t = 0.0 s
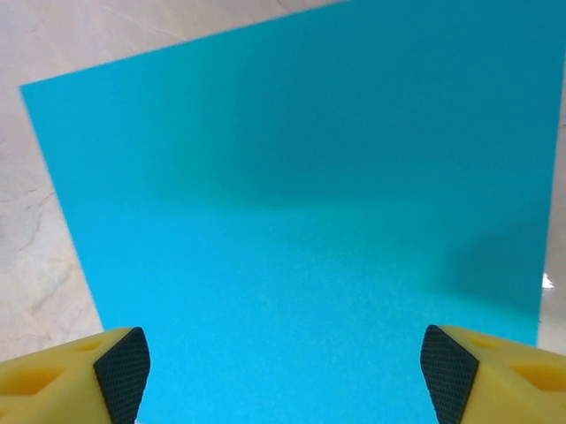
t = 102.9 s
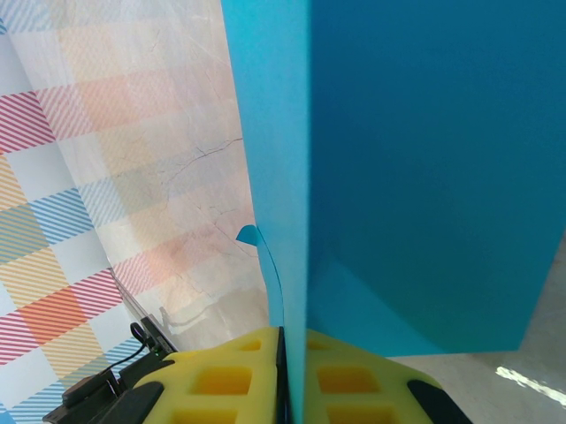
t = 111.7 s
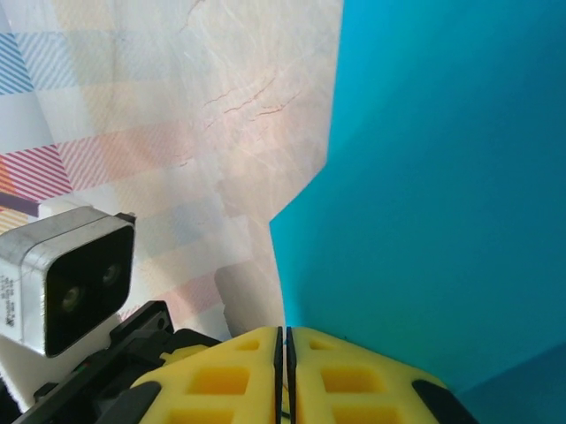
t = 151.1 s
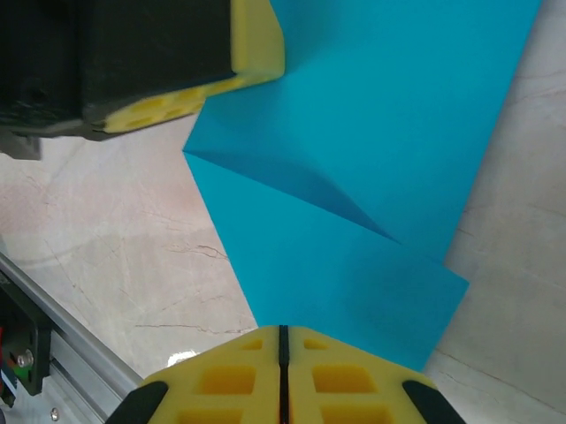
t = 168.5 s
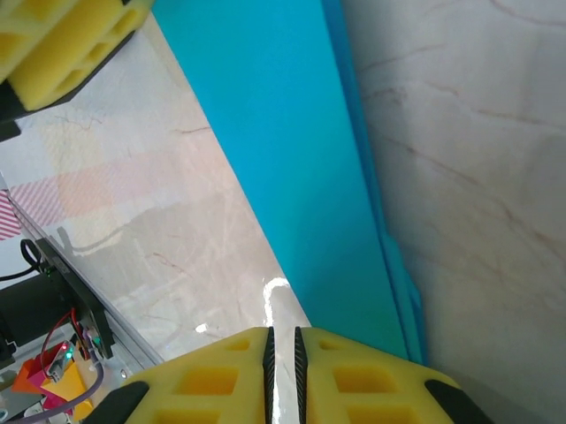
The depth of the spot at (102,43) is 9.4 cm.
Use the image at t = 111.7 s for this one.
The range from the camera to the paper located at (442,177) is 5.8 cm.
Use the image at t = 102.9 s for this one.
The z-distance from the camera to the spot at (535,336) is 7.2 cm.
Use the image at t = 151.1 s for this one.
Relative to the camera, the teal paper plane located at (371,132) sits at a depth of 11.0 cm.
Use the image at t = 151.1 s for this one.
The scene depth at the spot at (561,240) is 8.6 cm.
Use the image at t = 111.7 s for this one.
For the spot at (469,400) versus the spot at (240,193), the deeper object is the spot at (240,193).
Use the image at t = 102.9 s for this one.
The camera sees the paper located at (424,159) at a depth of 7.0 cm.
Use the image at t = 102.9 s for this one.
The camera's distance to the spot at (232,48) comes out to 11.1 cm.
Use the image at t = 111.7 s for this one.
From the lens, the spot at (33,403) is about 14.2 cm away.
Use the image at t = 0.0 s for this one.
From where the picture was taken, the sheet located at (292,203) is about 11.6 cm away.
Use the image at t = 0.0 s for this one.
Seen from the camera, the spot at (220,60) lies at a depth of 10.9 cm.
